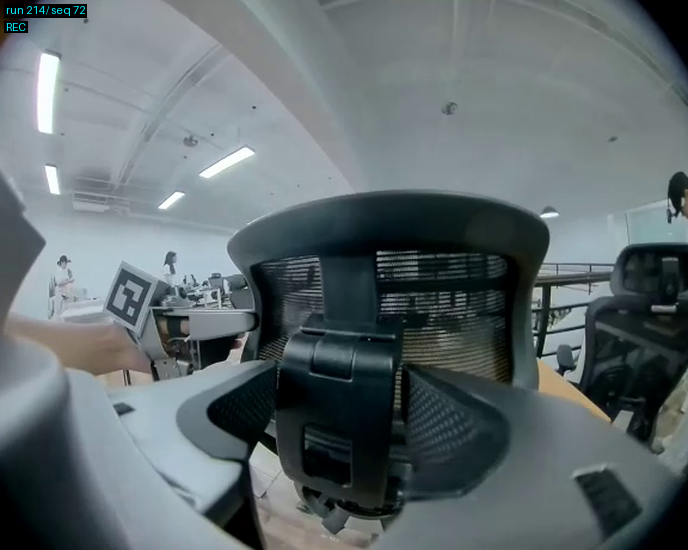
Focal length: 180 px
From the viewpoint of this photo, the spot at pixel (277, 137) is 2.52 m away.
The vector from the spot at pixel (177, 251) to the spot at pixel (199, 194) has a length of 1.91 m.
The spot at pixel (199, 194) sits 3.90 m from the camera.
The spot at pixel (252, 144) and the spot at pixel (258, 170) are 0.91 m apart.
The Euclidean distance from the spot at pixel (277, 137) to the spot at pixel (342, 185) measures 2.36 m.
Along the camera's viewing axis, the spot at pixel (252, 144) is 2.55 m out.
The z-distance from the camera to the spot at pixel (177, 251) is 4.29 m.
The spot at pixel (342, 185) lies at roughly 4.60 m from the camera.
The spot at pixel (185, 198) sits 3.83 m from the camera.
